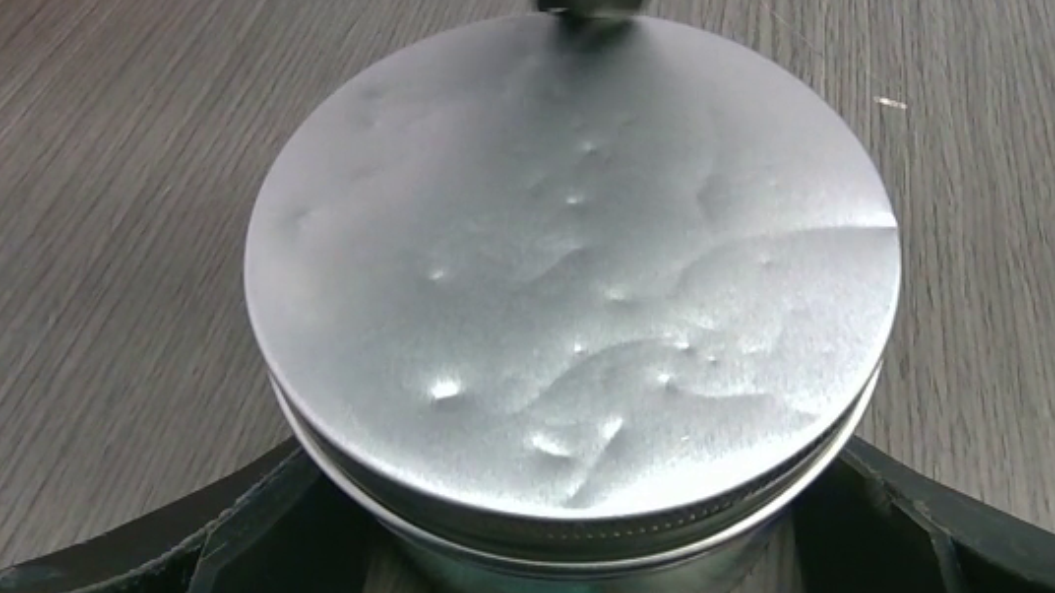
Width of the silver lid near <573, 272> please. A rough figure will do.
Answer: 0.08 m
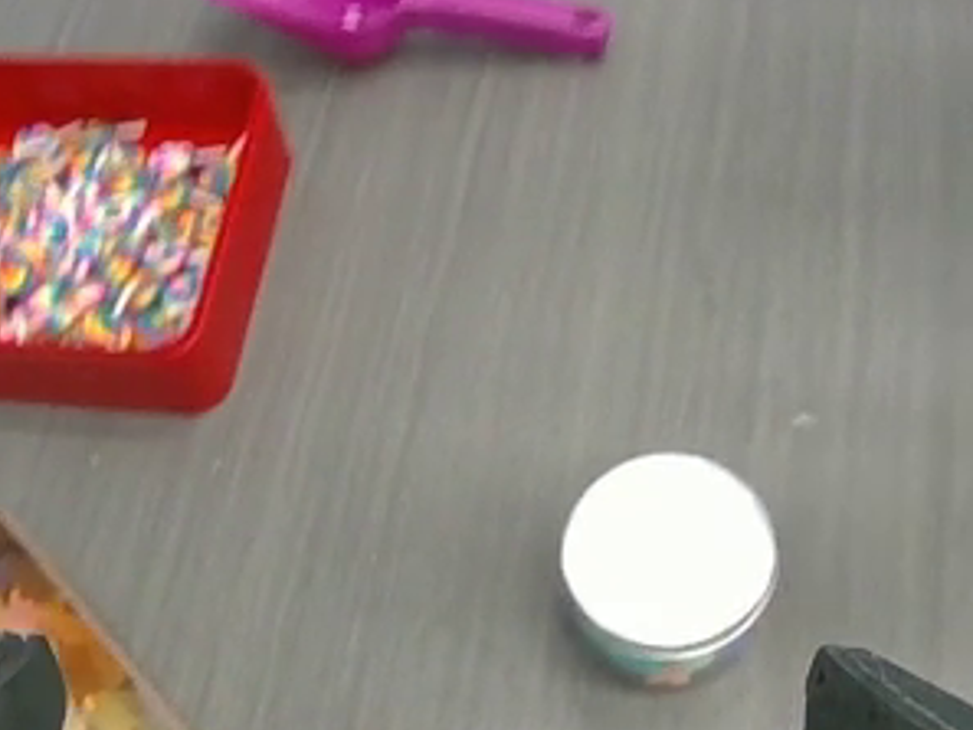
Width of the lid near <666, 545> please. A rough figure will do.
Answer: 0.08 m
